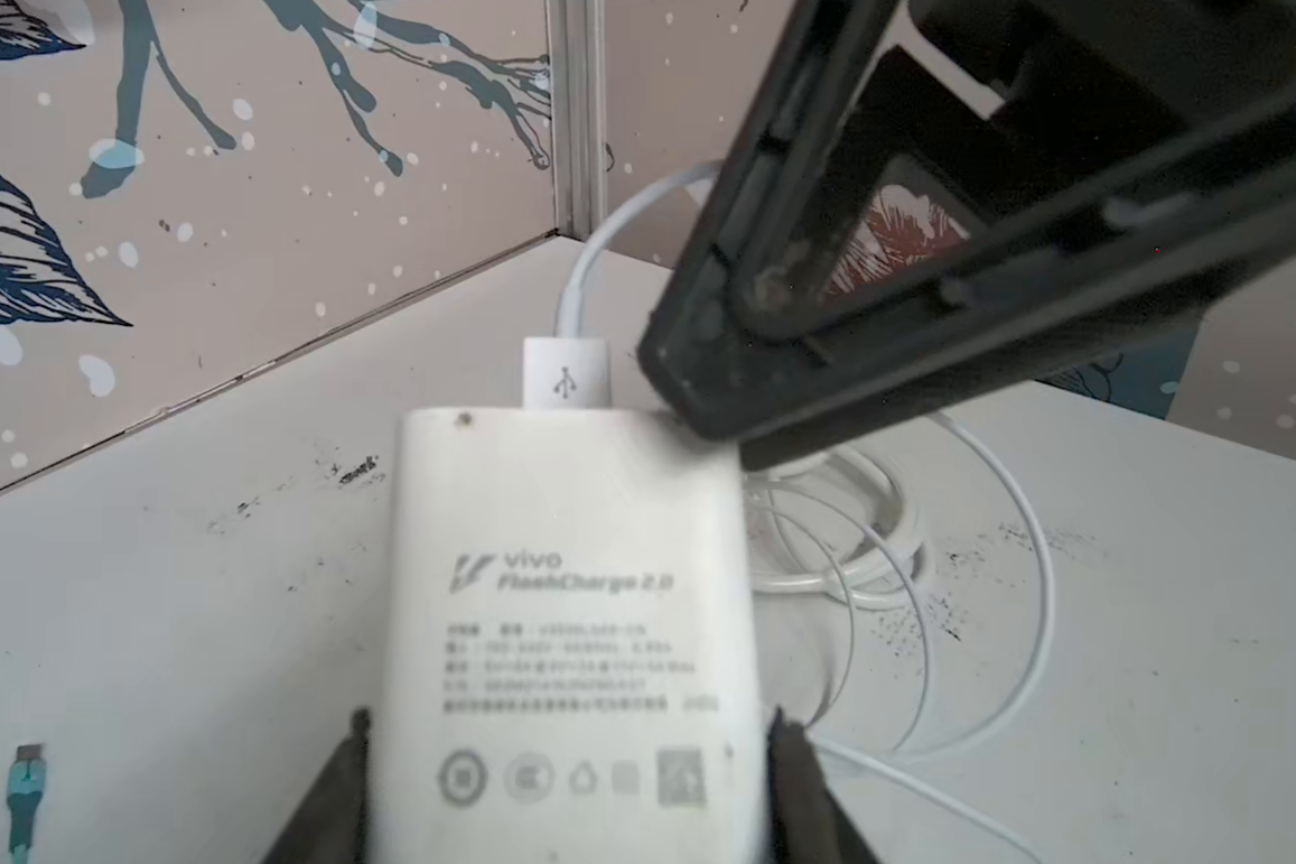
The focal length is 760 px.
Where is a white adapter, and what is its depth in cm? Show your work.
Position in the image: (571, 862)
Opposite edges: (375, 716), (761, 716)
Size in pixels = 761 − 375 = 386 px
Physical size ≈ 4.3 cm
Depth = focal length × physical size ÷ size in pixels = 760 × 4.3 ÷ 386 = 8.5 cm
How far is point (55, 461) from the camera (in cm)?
48.2
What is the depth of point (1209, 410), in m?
0.495
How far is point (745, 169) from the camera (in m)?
0.088
